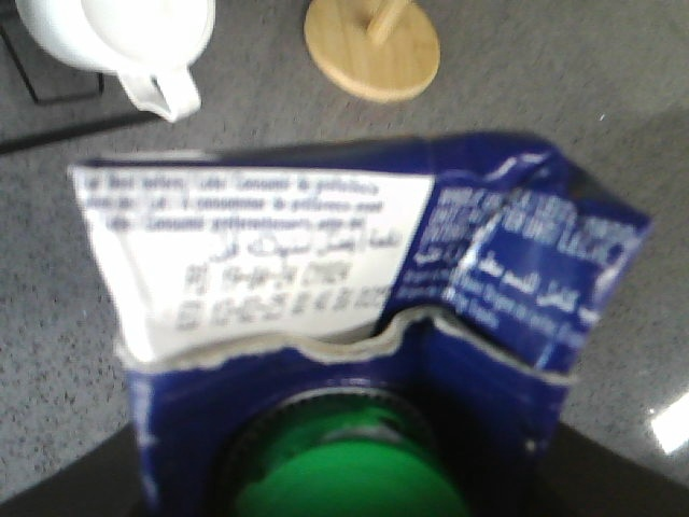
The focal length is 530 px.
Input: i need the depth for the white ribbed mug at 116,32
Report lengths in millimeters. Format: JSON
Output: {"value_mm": 263}
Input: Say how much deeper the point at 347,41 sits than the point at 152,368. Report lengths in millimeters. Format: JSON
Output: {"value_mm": 416}
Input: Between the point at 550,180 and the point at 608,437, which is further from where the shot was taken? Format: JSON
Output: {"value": "point at 608,437"}
